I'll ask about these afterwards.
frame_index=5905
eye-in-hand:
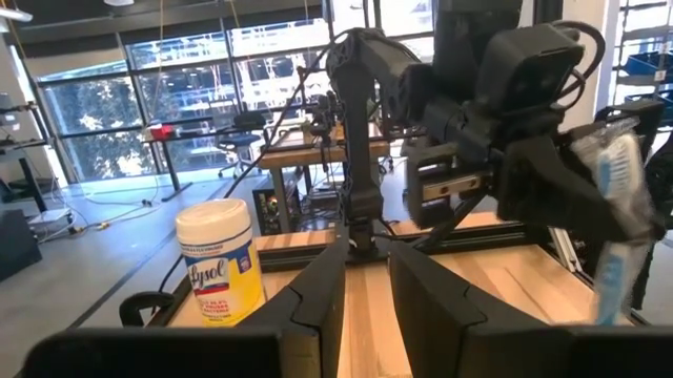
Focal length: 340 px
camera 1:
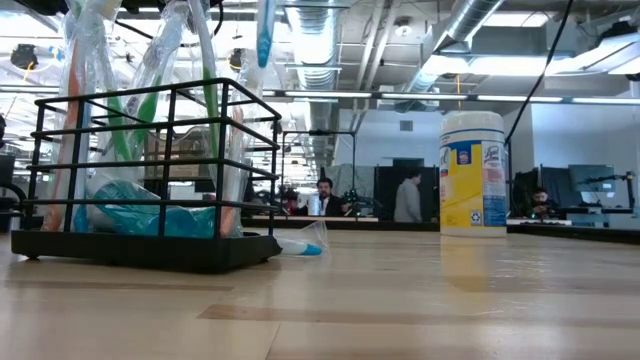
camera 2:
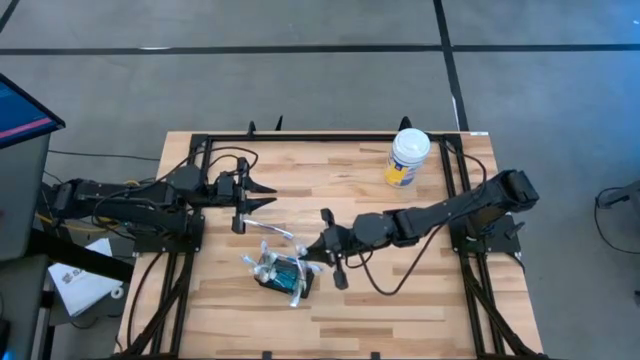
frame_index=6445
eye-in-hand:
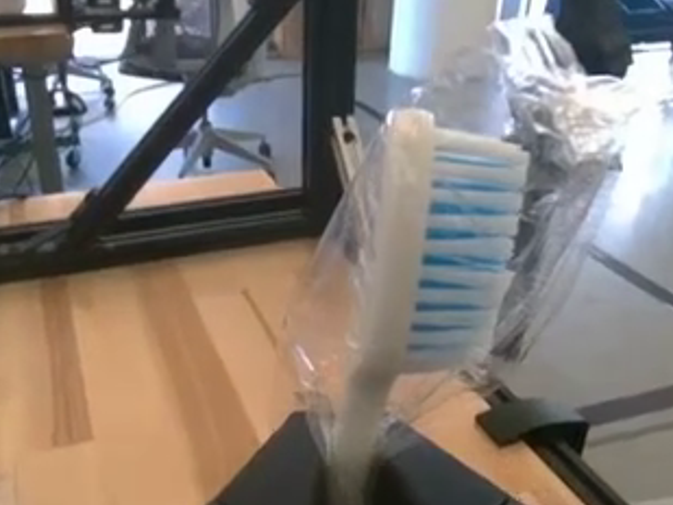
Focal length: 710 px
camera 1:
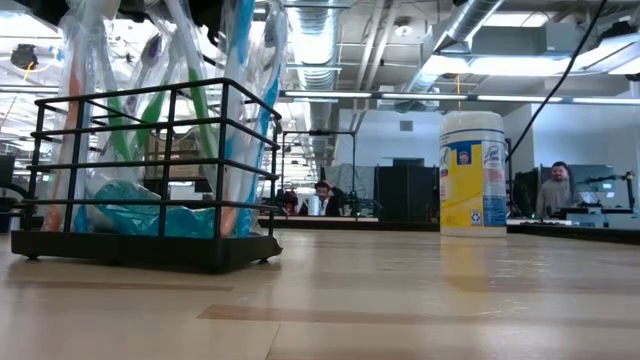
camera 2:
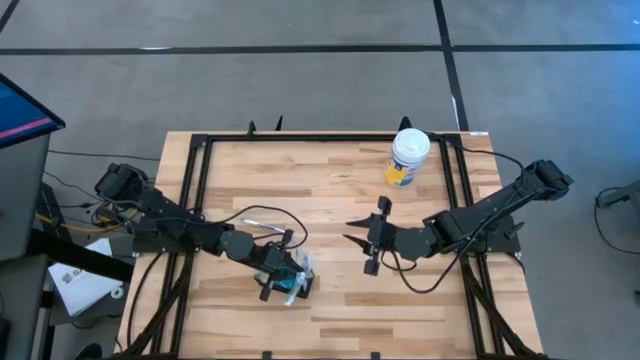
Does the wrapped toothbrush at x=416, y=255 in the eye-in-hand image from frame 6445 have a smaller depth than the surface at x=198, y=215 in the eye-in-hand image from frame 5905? yep
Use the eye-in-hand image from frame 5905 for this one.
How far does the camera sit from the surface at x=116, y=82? 4.57 m
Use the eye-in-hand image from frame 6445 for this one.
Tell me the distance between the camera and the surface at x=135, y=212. 0.63 m
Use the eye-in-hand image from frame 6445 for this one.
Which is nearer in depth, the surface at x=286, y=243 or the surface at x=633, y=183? the surface at x=286, y=243
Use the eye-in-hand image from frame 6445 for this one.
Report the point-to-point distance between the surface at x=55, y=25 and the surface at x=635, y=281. 1.94 m
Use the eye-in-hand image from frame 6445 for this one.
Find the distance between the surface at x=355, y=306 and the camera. 0.08 m
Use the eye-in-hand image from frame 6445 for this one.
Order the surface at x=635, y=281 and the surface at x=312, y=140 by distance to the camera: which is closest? the surface at x=312, y=140
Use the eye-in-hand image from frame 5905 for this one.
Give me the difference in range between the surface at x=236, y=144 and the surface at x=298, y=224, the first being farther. 1.83 m
